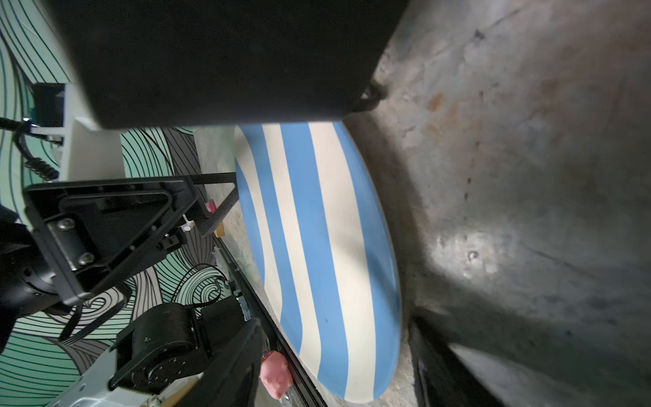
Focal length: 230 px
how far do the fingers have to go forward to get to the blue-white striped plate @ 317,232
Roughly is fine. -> Estimated 5 centimeters.
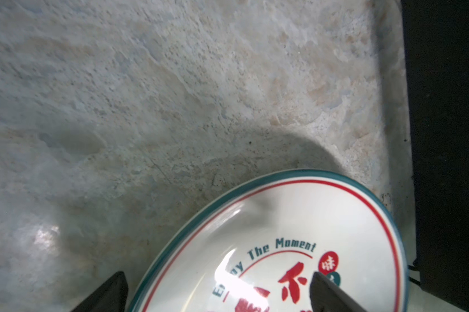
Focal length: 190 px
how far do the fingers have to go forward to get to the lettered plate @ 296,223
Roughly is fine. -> Estimated 3 centimeters.
